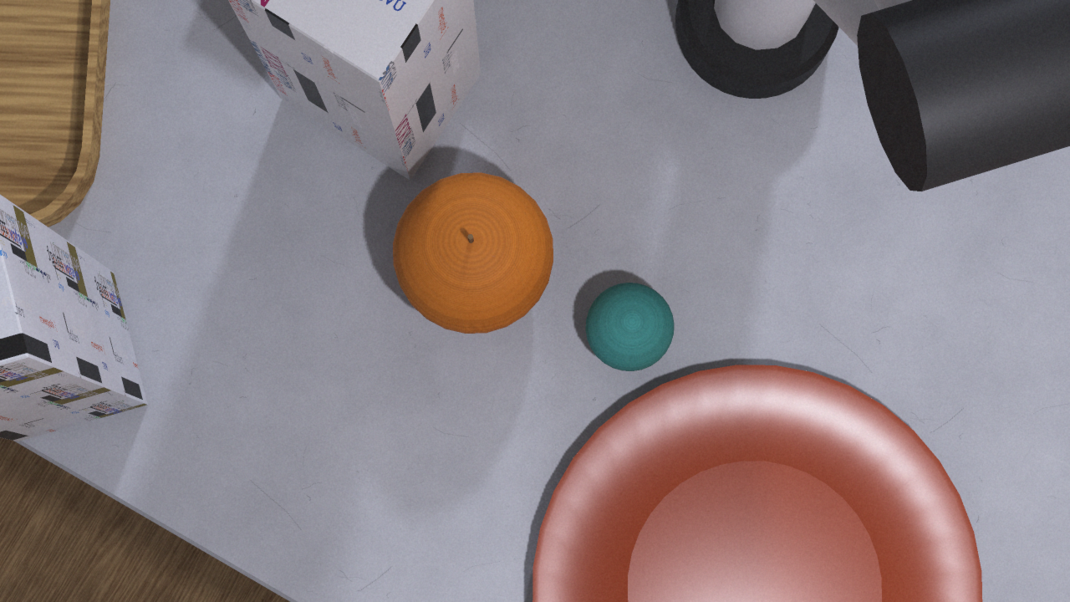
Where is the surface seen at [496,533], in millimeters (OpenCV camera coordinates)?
(-19, 113, 900)

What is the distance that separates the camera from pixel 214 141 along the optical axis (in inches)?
36.48

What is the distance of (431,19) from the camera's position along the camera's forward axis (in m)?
0.753

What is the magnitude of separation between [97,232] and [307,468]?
15.8cm

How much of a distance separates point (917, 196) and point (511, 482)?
0.248 meters

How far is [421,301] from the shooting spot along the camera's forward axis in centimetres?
86.4

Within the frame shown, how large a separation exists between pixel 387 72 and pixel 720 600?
1.049ft

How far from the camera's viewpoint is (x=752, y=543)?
0.896m

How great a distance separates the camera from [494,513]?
2.958 ft

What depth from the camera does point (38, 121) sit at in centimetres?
92.5

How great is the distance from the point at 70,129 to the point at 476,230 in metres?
0.225

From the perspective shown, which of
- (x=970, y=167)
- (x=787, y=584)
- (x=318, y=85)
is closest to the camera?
(x=970, y=167)

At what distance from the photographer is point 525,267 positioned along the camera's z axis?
85.6cm

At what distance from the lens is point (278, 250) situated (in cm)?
91.9

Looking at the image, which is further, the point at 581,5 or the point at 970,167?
the point at 581,5

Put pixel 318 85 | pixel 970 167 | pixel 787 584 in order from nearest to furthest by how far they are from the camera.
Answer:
pixel 970 167 < pixel 318 85 < pixel 787 584

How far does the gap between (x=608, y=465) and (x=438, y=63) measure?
8.42 inches

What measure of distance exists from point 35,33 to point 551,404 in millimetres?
320

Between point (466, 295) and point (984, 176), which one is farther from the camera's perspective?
point (984, 176)

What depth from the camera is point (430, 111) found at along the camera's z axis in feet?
2.845

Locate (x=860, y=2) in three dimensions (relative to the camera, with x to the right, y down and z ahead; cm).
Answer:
(11.3, -10.4, 64.3)

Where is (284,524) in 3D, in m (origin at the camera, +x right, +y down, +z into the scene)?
(-0.122, 0.109, 0.901)

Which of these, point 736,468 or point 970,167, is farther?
point 736,468
